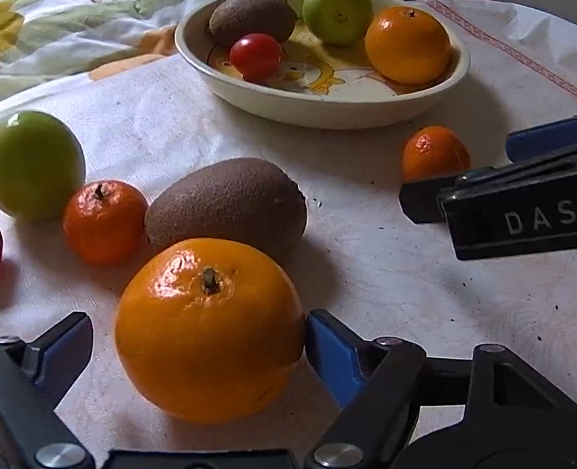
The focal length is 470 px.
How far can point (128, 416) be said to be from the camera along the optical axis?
0.151 metres

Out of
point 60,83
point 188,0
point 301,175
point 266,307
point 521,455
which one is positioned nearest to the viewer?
point 521,455

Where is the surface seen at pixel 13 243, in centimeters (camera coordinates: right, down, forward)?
(-13.2, 0.6, 20.1)

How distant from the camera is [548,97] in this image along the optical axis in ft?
1.062

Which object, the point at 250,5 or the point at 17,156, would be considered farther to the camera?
the point at 250,5

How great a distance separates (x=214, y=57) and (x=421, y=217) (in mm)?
199

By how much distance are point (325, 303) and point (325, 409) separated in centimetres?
4.6

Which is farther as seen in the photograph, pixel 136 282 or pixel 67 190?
pixel 67 190

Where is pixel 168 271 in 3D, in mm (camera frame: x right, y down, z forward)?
(-34, 11, 130)

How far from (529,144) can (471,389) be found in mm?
156

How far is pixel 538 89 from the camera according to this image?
0.330m

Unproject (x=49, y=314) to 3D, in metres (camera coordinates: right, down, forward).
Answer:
(-0.098, 0.035, 0.177)

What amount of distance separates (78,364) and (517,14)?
47.8cm

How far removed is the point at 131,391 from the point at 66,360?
53 millimetres

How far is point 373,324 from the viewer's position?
0.606 ft

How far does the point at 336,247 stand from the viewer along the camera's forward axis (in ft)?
0.692

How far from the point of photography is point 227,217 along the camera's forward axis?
17.8 centimetres

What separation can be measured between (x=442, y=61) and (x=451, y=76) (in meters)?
0.030

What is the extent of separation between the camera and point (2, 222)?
0.687 feet

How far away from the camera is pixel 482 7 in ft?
1.362

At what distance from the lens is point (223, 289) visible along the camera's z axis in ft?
0.414

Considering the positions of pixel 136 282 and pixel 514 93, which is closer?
pixel 136 282

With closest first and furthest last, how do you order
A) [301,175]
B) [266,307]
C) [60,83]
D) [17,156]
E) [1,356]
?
[1,356], [266,307], [17,156], [301,175], [60,83]
